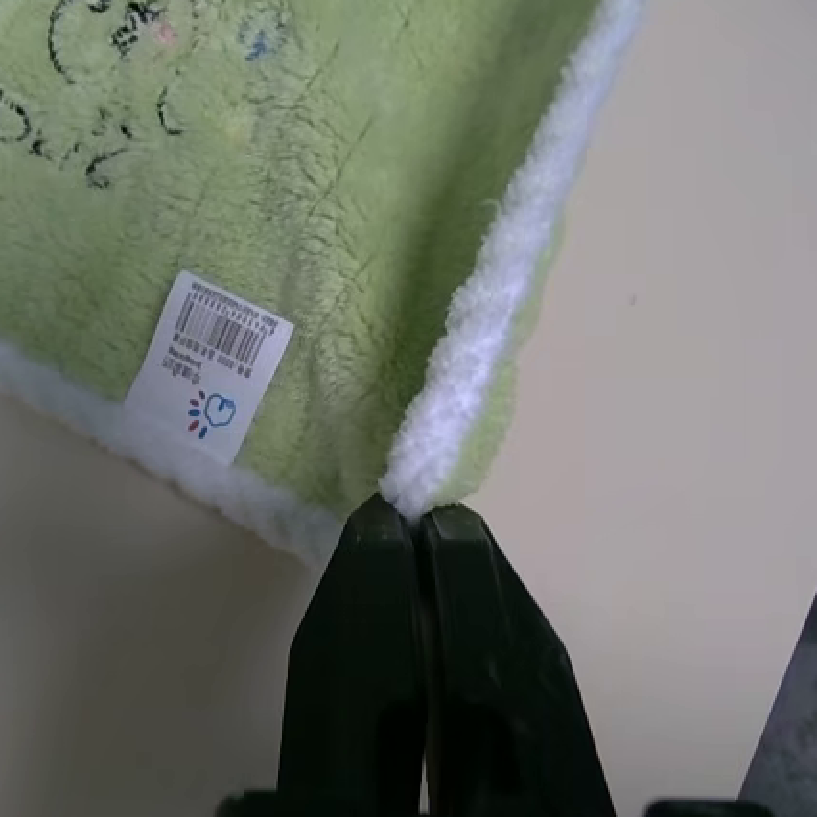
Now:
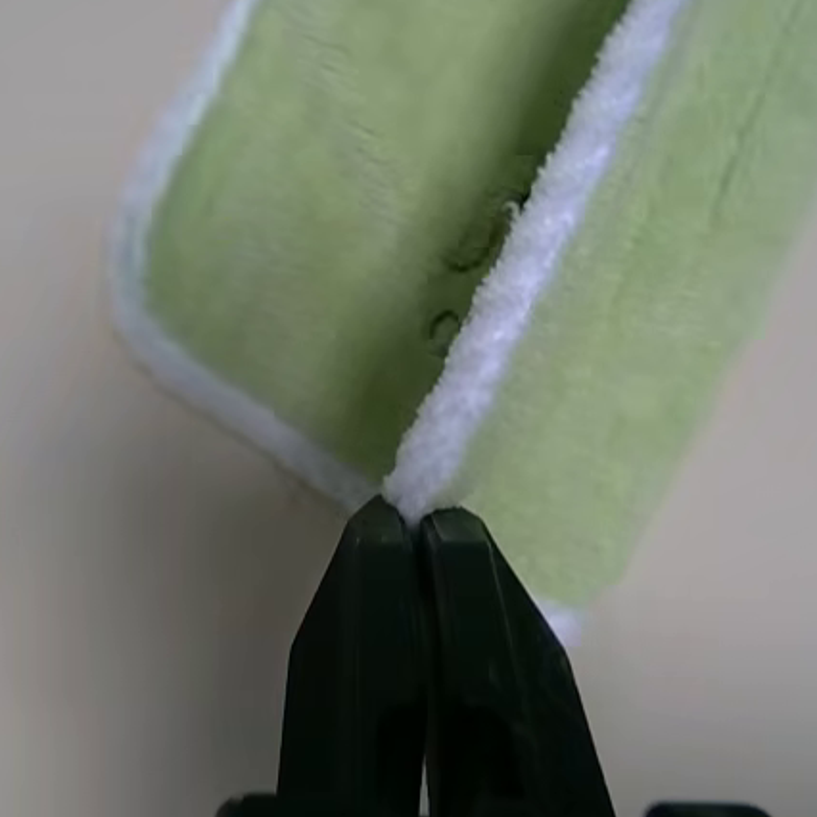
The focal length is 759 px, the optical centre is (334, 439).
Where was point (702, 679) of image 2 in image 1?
hidden
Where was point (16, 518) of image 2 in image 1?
out of view
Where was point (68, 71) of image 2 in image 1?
out of view
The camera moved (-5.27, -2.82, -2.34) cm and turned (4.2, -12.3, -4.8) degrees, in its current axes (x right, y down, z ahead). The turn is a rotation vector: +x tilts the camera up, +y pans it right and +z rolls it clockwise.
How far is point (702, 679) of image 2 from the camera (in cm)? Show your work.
In image 1: hidden, so can't triangulate
Depth ≈ 19.4 cm
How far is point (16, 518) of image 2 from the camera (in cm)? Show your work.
In image 1: out of view, so can't triangulate
Depth ≈ 20.7 cm
